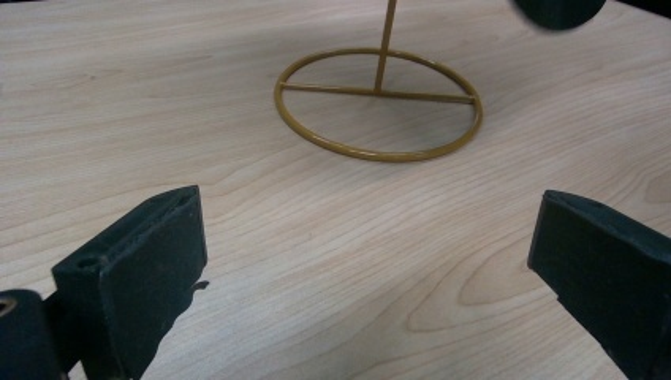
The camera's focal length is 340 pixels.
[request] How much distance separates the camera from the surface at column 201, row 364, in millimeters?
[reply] 129 millimeters
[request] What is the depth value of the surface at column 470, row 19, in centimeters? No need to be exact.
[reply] 41 centimeters
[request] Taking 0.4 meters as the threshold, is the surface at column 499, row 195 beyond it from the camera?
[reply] no
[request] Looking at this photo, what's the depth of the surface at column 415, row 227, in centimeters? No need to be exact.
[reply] 18 centimeters
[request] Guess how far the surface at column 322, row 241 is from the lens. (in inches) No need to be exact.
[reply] 7 inches
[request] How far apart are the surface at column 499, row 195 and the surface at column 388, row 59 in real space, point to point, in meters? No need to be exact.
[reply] 0.18 meters
